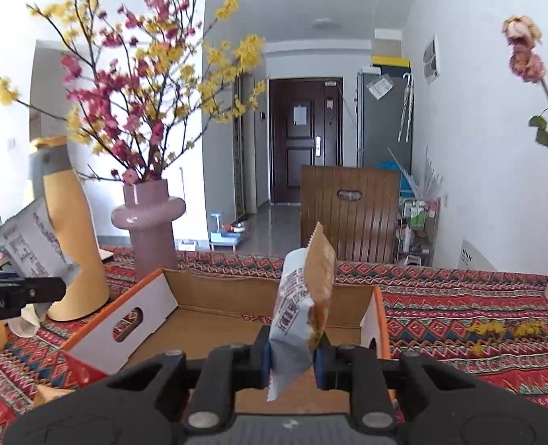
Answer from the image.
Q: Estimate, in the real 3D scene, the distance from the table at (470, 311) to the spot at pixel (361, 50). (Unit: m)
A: approximately 4.515 metres
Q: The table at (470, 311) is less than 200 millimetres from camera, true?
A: no
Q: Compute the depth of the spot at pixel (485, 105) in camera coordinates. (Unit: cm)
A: approximately 103.0 centimetres
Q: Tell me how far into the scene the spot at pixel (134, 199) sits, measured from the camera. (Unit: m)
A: approximately 0.507 metres
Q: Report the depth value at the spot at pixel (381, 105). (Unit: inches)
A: approximately 107.0 inches
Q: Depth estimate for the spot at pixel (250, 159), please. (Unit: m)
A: approximately 3.921 metres
